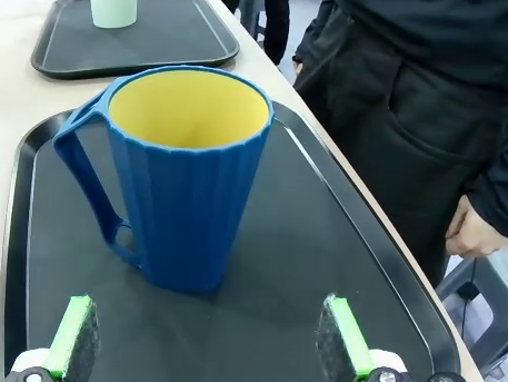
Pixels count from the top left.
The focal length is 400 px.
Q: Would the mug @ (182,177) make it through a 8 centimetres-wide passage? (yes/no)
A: No.
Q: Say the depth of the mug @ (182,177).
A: About 6.6 inches from the camera.
